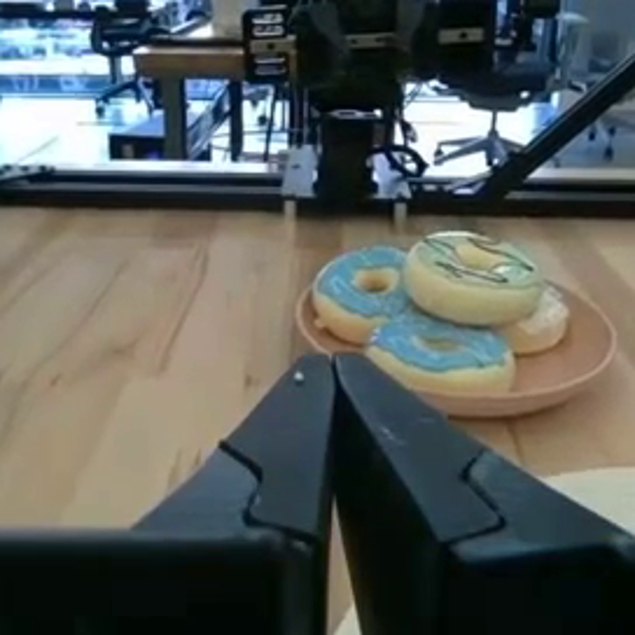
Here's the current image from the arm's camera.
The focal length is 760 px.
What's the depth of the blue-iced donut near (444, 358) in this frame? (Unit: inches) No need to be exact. 16
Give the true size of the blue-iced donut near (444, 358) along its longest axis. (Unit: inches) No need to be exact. 3
